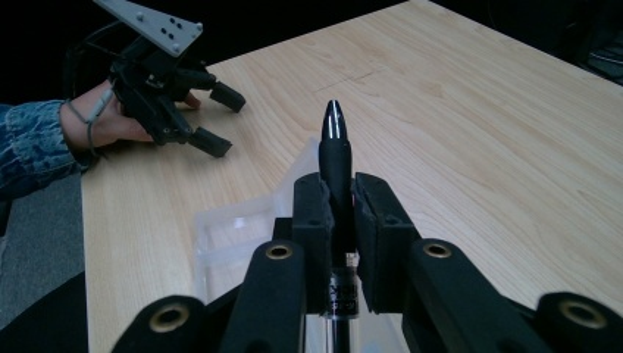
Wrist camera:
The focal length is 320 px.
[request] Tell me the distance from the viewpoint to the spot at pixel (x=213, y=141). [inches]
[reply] 13.0 in, roughly.
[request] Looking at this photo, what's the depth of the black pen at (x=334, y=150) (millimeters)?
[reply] It's roughly 100 mm from the lens.
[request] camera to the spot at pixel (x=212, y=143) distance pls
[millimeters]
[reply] Approximately 329 mm.
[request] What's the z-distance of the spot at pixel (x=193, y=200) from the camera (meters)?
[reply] I'd estimate 0.316 m.
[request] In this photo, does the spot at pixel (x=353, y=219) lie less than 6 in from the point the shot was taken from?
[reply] Yes
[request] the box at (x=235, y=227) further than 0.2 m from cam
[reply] Yes
